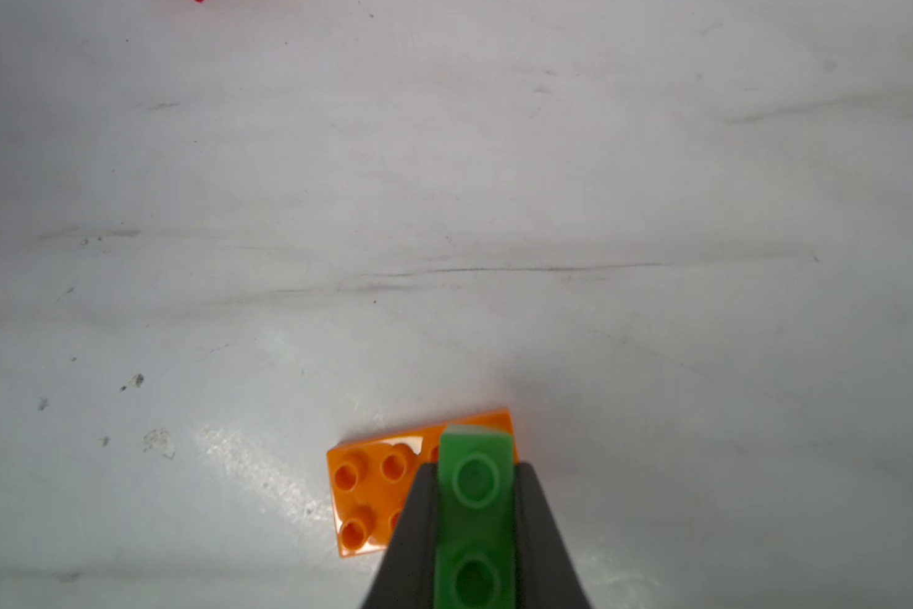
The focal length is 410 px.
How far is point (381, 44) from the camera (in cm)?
17.4
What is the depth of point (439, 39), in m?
0.172
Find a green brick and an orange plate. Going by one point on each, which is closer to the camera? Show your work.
Green brick: at (476, 471), depth ≈ 8.5 cm
Orange plate: at (373, 466), depth ≈ 13.8 cm
Comparison: 8.5 < 13.8
Answer: green brick
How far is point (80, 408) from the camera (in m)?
0.159
